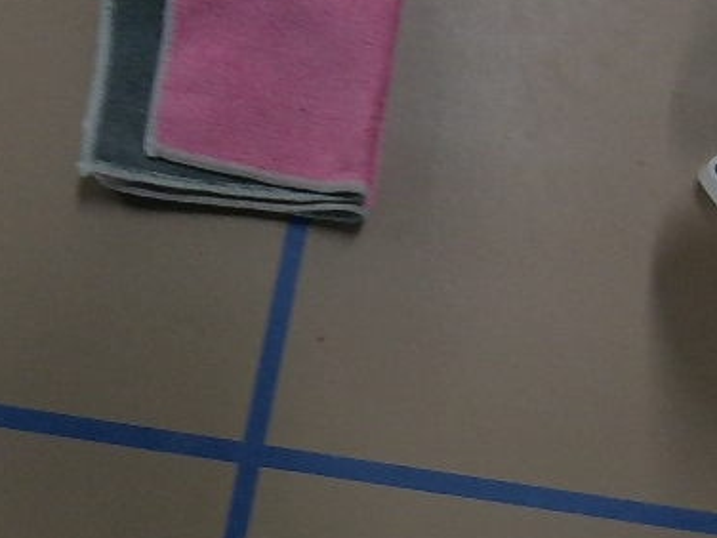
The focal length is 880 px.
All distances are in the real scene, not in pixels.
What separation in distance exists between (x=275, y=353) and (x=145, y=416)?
0.213 feet

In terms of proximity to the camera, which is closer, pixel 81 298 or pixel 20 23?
pixel 81 298

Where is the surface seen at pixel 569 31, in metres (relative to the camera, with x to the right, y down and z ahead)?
(0.105, -0.118, 0.445)

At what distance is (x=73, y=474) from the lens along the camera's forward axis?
0.394 m

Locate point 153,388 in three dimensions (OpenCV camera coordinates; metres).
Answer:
(-0.093, 0.054, 0.401)

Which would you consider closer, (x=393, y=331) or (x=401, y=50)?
(x=393, y=331)

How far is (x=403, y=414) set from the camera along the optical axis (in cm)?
40.4

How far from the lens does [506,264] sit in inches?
16.50

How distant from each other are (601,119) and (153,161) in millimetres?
217

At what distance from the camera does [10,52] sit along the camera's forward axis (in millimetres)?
431

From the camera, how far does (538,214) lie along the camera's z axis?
1.391ft

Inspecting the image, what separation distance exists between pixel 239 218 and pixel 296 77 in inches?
2.90

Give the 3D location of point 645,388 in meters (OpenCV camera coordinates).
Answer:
(0.136, 0.056, 0.410)

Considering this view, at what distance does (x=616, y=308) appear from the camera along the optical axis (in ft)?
1.368

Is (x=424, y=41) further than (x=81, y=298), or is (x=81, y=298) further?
(x=424, y=41)

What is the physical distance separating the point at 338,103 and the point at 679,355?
203 mm

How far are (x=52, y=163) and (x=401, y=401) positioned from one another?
19.7 cm

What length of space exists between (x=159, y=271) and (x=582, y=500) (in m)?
0.225

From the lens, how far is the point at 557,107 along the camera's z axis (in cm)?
43.4

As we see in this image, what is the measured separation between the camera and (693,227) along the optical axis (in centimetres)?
42.7

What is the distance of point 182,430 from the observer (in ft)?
1.313
